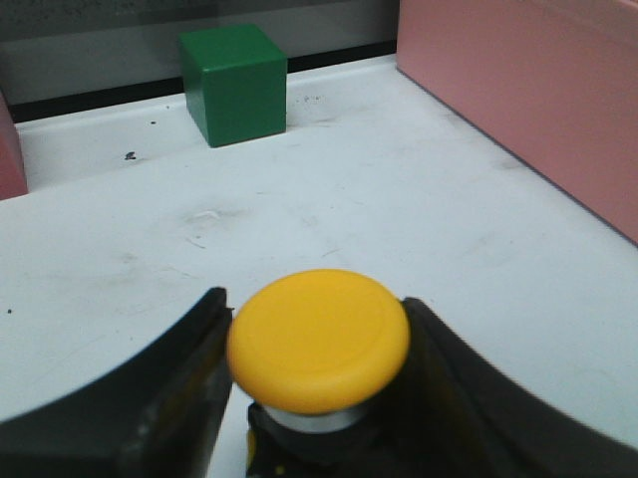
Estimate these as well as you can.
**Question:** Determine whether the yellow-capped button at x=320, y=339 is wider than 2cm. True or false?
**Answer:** True.

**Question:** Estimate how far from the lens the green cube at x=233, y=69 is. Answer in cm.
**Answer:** The camera is 26.0cm from the green cube at x=233, y=69.

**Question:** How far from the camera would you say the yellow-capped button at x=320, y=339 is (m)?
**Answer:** Looks like 0.100m.

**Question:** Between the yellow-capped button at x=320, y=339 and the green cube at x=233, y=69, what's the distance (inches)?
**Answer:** That's roughly 7.7in.

